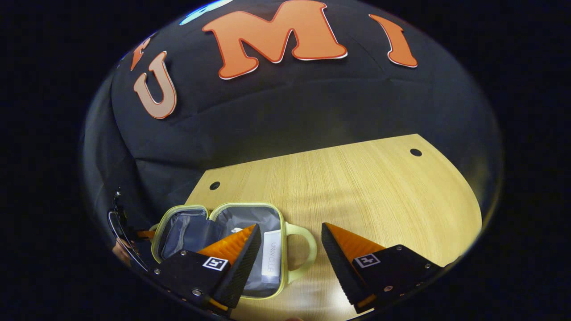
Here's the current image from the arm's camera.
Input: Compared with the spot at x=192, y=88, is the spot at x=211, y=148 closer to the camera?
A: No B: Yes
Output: A
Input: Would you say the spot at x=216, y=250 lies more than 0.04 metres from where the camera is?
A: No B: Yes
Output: B
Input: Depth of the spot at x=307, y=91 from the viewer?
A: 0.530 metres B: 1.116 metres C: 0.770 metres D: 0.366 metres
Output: D
